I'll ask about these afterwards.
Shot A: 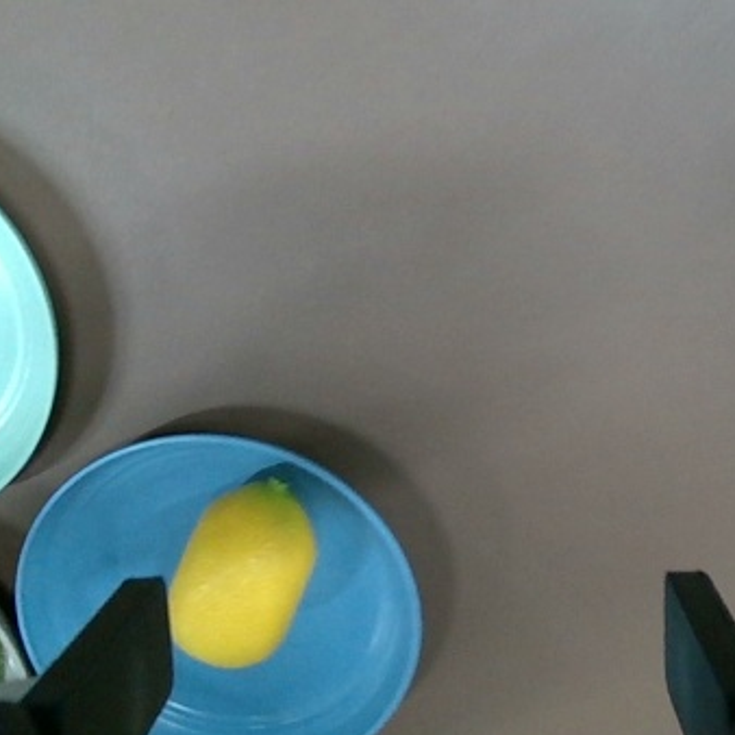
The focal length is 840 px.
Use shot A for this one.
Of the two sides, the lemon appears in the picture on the left.
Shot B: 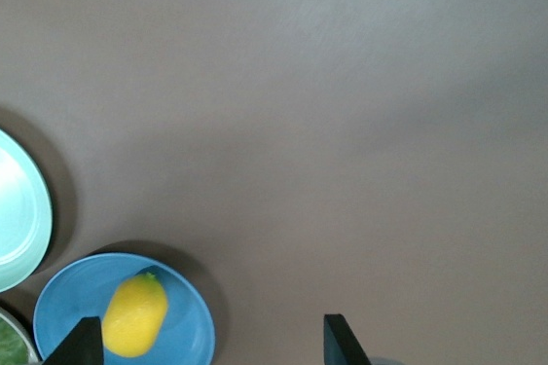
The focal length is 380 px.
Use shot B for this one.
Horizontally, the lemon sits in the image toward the left.
